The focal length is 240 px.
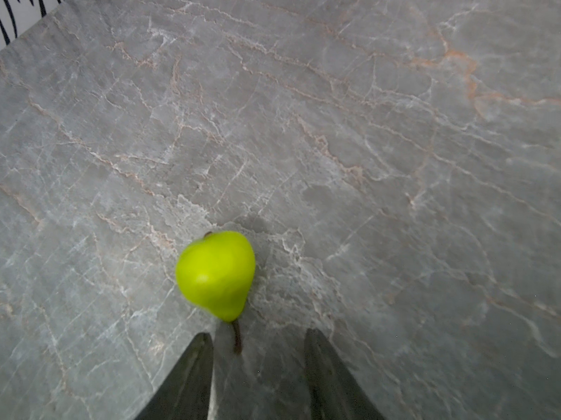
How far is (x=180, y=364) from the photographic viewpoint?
0.236 feet

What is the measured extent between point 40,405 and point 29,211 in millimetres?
98

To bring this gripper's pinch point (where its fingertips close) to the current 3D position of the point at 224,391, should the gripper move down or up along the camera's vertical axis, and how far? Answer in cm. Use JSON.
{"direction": "down", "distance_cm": 2.1}

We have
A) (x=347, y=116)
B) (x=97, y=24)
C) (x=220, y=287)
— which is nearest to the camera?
(x=220, y=287)

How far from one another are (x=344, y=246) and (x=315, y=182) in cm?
3.2

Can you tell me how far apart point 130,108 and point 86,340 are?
127 millimetres

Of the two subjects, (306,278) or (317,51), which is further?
(317,51)

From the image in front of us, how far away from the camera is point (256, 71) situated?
14.3cm

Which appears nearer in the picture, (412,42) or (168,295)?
(168,295)

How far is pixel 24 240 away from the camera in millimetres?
122

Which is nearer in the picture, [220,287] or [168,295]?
[220,287]

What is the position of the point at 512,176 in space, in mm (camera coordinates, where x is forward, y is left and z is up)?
(115, -102, 14)

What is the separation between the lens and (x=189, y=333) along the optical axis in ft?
0.340

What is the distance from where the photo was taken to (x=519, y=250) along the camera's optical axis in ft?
0.350

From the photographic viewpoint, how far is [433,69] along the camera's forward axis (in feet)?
0.440

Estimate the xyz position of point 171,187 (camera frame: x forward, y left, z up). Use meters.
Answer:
(0.125, 0.061, 0.012)

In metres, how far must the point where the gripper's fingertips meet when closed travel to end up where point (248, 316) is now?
0.012

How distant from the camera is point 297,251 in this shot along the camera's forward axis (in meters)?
0.111

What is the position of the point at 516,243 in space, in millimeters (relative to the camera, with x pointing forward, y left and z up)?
(107, -96, -13)

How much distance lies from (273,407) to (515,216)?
4.93 inches

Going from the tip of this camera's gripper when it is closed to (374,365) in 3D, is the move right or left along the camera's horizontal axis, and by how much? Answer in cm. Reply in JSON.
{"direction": "right", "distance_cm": 4.7}

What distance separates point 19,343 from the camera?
0.106m

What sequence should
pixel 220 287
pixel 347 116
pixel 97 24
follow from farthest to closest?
1. pixel 97 24
2. pixel 347 116
3. pixel 220 287

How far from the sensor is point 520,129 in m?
0.121

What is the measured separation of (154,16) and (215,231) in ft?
0.543

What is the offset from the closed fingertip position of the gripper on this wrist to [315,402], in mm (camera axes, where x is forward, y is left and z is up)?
(-7, -23, -15)

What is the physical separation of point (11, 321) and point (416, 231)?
0.206 m
